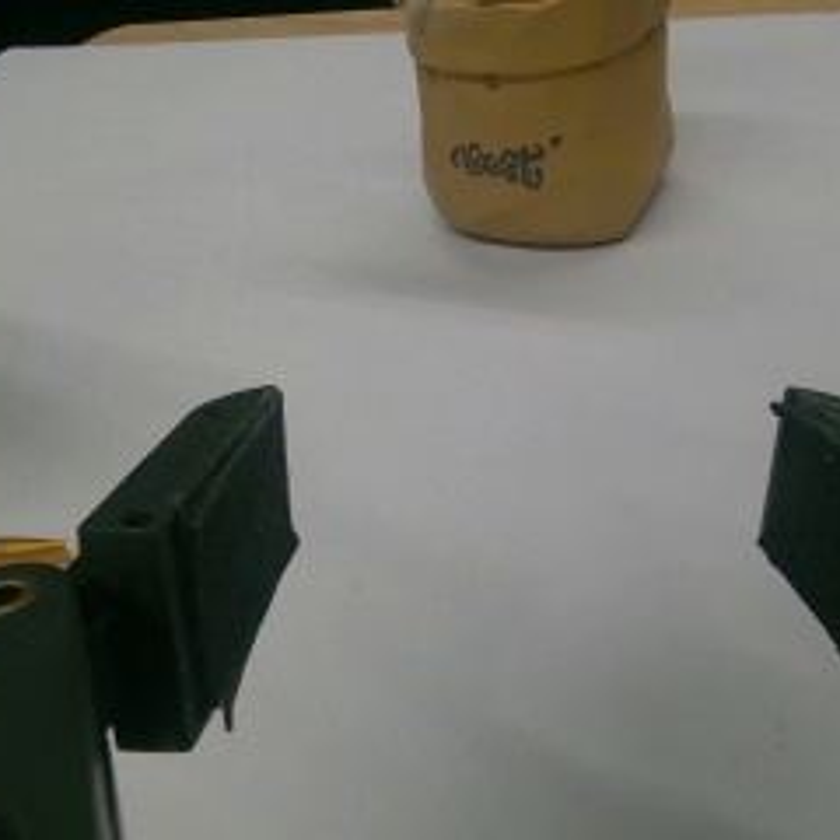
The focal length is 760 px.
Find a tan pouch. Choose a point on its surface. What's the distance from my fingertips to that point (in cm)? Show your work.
Where the fingertips would meet: pixel (527, 463), depth ≈ 11.2 cm
Tan pouch: pixel (544, 96), depth ≈ 21.1 cm
Ahead = object depth - fingertip depth = 21.1 - 11.2 = 9.9 cm
Right of the fingertips ≈ 1.3 cm
Down from the fingertips ≈ -9.6 cm
Distance = √(ahead² + right² + down²) = √(9.9² + 1.3² + (-9.6)²) = 13.9 cm
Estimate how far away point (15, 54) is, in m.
0.58
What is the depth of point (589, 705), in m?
0.14
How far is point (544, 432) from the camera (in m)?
0.20
